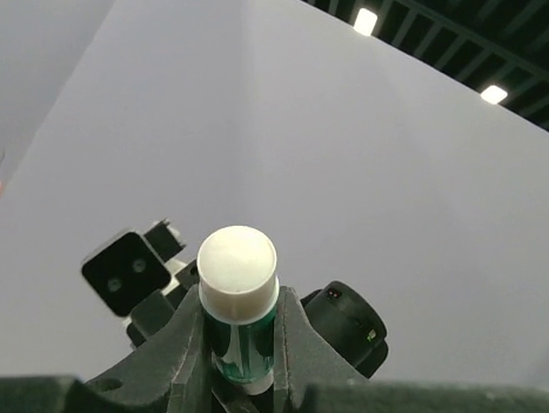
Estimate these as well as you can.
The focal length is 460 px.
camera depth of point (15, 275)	82 centimetres
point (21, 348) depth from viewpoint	80 centimetres
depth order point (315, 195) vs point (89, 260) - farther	Point (315, 195)
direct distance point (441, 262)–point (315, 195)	24 centimetres
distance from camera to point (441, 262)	79 centimetres
